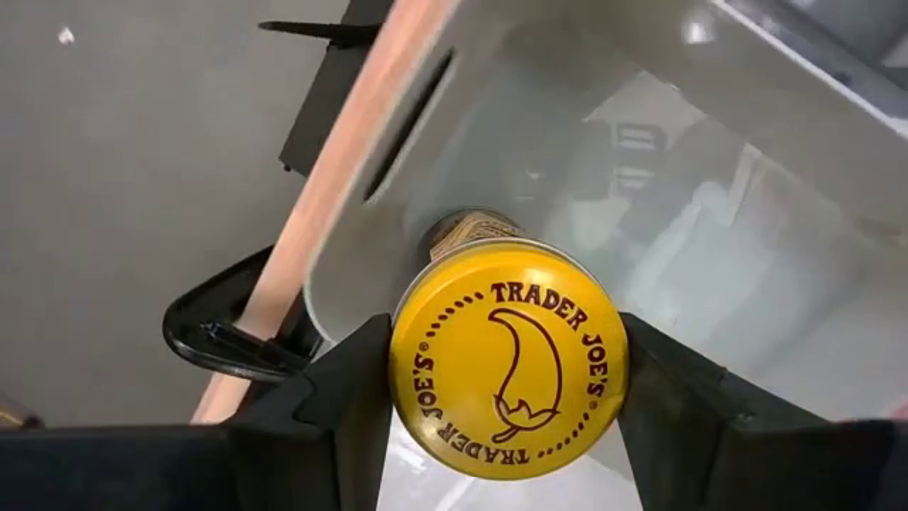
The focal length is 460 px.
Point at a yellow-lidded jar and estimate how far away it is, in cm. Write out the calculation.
Pixel: (510, 372)
Edge pixels: (509, 237), (509, 479)
Size in pixels = 479 - 237 = 242 px
Actual size ≈ 4.4 cm
Depth = focal length × actual size / size in pixels = 460 × 4.4 / 242 = 8.4 cm
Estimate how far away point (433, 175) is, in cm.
20.0
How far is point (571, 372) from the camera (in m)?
0.084
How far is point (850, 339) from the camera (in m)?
0.190
